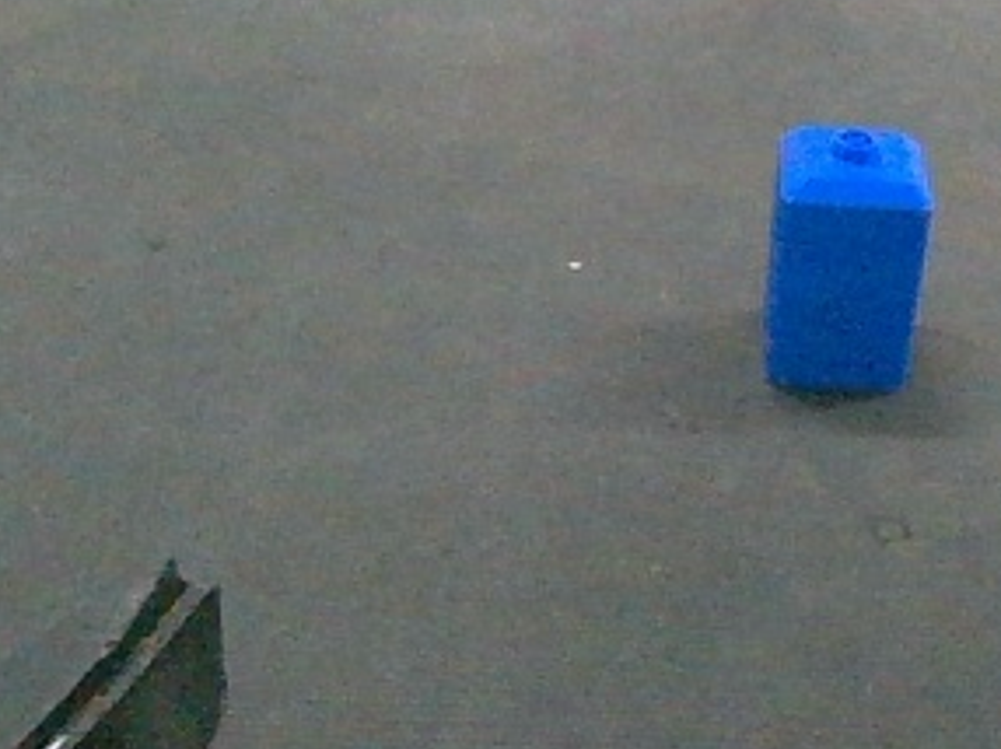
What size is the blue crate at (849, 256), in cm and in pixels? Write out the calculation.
Physical size ≈ 8.3 cm
Opposite edges: (838, 390), (860, 128)
Apparent size = √((860 − 838)² + (390 − 128)²) = 263 px
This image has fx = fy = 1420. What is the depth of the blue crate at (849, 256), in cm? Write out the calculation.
Depth = focal length × physical size / apparent size = 1420 × 8.3 / 263 = 44.8 cm
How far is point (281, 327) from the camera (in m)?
0.472
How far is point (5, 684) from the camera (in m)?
0.085
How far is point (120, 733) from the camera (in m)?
0.086
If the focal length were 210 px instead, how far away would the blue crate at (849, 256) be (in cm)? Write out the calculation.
Depth = focal length × physical size / apparent size = 210 × 8.3 / 263 = 6.6 cm
